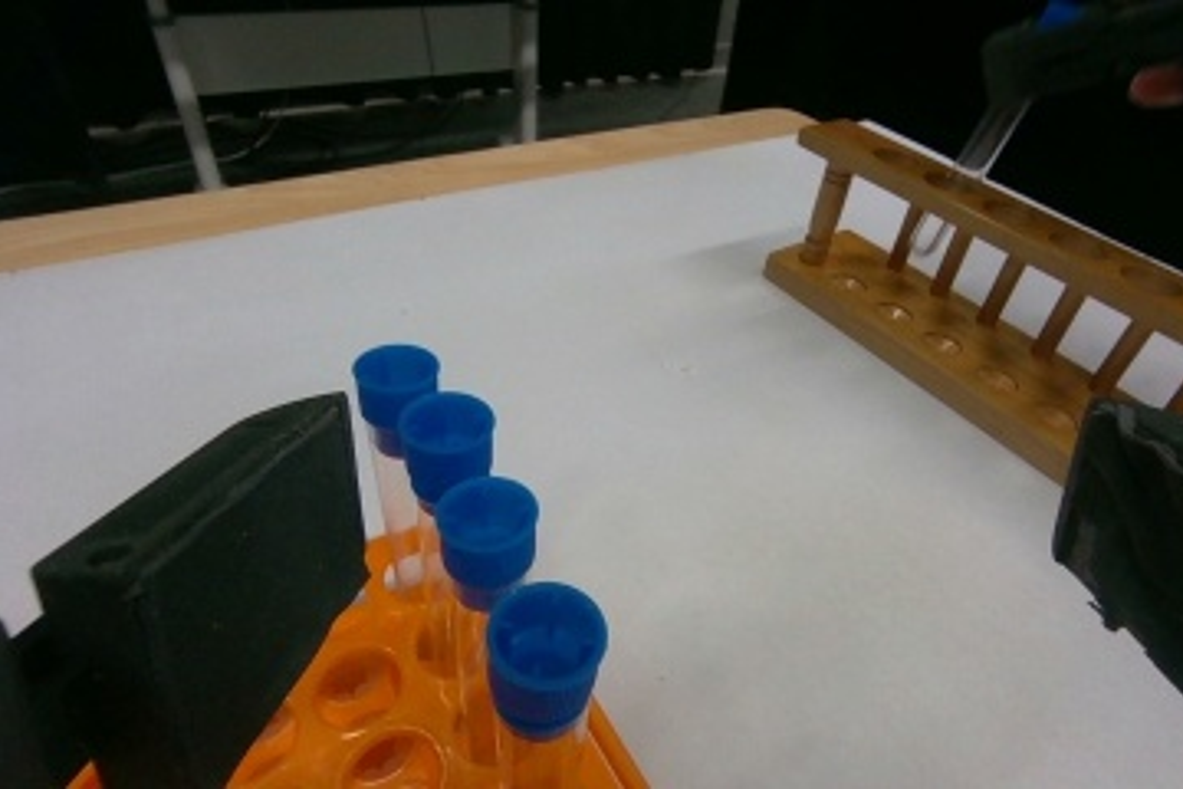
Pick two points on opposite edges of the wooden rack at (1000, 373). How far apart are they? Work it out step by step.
Actual size ≈ 9.1 cm
Opposite edges: (994, 434), (1089, 232)
Size in the image = √((1089 - 994)² + (434 - 232)²) = 223 px
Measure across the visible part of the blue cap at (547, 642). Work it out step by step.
Actual size ≈ 2.1 cm
Opposite edges: (547, 583), (547, 738)
Size in the image = 738 - 583 = 155 px
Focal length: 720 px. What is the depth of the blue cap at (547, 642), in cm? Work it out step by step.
Distance from the camera = focal length × actual size / size in the image = 720 × 2.1 / 155 = 9.8 cm
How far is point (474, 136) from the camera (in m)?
2.031
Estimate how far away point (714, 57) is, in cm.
260.0
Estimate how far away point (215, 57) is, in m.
1.433
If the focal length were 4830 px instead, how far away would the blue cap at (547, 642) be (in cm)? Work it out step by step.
Distance from the camera = focal length × actual size / size in the image = 4830 × 2.1 / 155 = 65.4 cm
